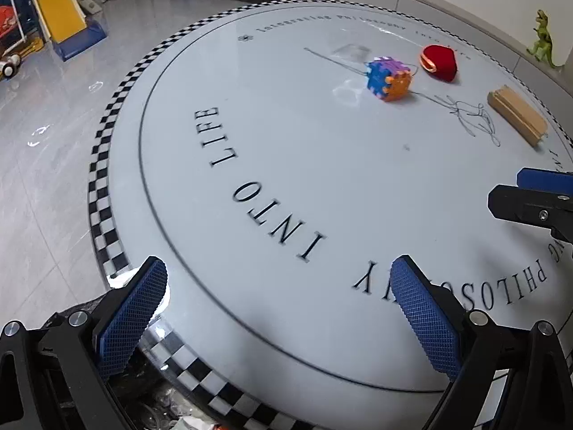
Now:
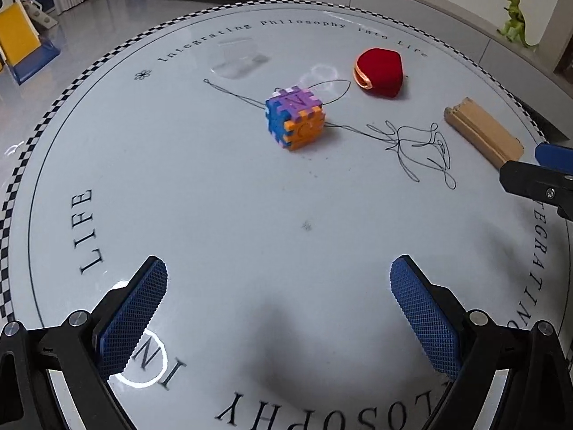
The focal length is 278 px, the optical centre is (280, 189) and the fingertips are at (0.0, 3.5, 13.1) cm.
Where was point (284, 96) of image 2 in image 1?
[383, 61]
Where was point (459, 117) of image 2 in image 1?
[500, 99]
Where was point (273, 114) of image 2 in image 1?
[375, 72]
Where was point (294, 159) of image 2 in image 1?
[388, 107]
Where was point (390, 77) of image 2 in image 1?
[448, 65]
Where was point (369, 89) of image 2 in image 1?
[433, 72]
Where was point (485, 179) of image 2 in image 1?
[520, 144]
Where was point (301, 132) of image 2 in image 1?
[395, 88]
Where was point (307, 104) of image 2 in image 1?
[400, 68]
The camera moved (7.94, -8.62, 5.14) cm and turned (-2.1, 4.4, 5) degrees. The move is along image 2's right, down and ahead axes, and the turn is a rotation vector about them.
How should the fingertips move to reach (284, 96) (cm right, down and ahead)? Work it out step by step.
Same point in image 1: (383, 61)
Lens distortion: too large to triangulate
Estimated depth ~ 22.9 cm
Right of the camera ~ 0.3 cm
Down from the camera ~ -7.9 cm
Offset = (right, down, depth) - fingertips = (0.3, -7.9, 22.9) - (0.0, 3.5, 13.1) = (0.3, -11.4, 9.8) cm
Between the fingers? no
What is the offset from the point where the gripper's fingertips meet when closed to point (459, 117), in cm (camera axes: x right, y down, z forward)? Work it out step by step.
Same point in image 1: (500, 99)
Lens distortion: too large to triangulate
Estimated depth ~ 25.8 cm
Right of the camera ~ 20.2 cm
Down from the camera ~ -8.1 cm
Offset = (right, down, depth) - fingertips = (20.2, -8.1, 25.8) - (0.0, 3.5, 13.1) = (20.2, -11.6, 12.7) cm
Between the fingers? no
